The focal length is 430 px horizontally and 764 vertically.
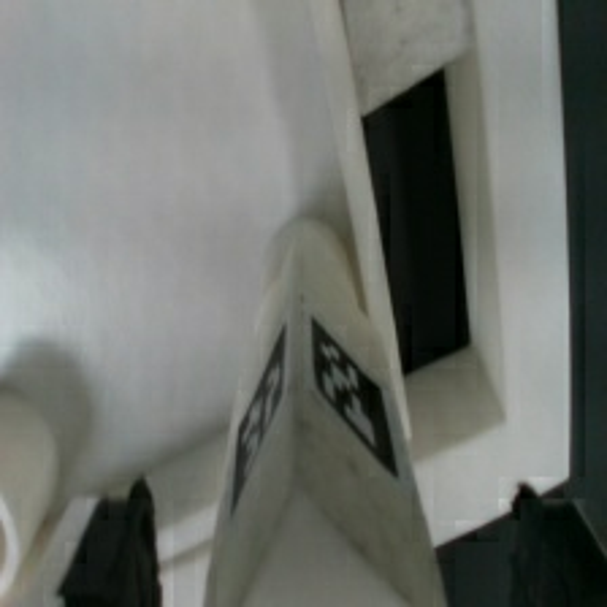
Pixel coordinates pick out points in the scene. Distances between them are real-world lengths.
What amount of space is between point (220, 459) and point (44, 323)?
66mm

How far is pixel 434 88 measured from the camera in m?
0.14

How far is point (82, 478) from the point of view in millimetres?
163

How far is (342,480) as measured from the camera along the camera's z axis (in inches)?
2.72

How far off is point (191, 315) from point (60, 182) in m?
0.05

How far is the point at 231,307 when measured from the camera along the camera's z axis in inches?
5.92

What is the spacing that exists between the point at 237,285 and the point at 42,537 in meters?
0.09

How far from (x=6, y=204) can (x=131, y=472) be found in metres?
0.07

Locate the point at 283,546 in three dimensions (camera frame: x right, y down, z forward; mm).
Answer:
(-4, 20, 61)

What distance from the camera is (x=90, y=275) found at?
146 millimetres

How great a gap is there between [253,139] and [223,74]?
0.047 ft

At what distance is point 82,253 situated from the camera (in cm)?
14.4

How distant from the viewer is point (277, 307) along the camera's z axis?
0.11 meters

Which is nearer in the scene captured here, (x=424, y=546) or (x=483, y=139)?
(x=424, y=546)

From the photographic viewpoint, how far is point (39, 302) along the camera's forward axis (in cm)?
14.8

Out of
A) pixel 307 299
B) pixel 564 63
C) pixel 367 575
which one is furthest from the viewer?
pixel 564 63

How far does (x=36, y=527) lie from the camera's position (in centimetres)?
15.2

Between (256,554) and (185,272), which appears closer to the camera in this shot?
(256,554)

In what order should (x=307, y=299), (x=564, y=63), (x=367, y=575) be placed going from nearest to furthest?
(x=367, y=575) → (x=307, y=299) → (x=564, y=63)

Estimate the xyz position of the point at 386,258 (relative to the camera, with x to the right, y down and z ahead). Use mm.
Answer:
(28, -8, 151)

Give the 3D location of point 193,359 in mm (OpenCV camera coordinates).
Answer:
(-41, 12, 154)

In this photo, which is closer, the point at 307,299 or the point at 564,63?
the point at 307,299

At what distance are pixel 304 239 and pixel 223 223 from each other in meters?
0.03
